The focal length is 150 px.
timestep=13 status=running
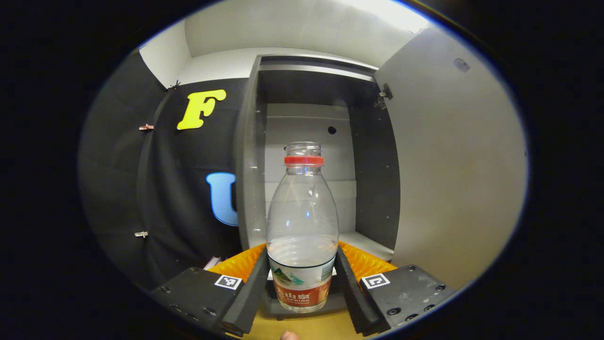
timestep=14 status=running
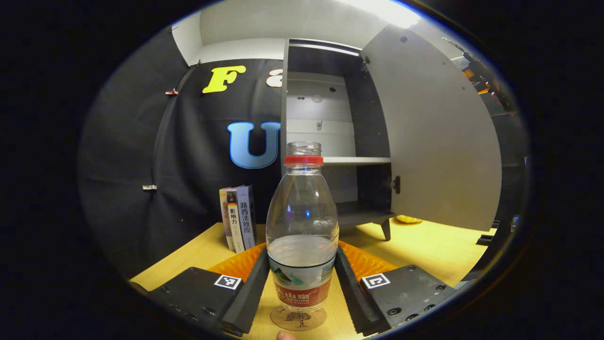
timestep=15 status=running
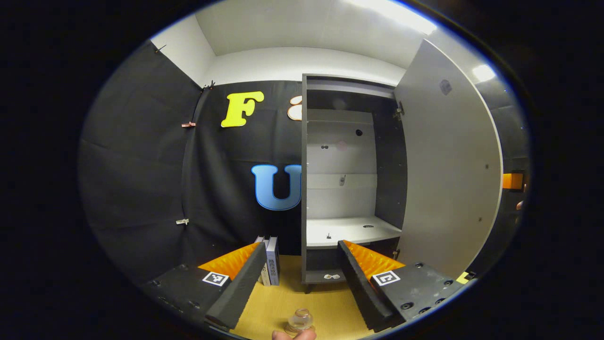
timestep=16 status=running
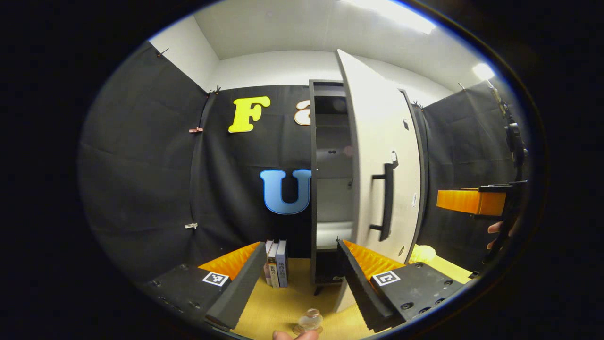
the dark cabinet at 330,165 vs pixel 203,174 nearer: the dark cabinet at 330,165
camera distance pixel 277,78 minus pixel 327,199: 30 centimetres
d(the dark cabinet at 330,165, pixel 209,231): 94 centimetres
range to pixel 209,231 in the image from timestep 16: 84 centimetres
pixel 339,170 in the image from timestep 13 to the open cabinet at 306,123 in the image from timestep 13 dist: 25 centimetres
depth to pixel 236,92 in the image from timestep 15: 89 centimetres
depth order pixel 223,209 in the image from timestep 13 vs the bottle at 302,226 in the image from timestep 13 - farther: pixel 223,209 in the image from timestep 13
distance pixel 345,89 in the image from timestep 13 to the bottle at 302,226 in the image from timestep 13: 53 centimetres
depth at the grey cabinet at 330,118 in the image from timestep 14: 70 centimetres
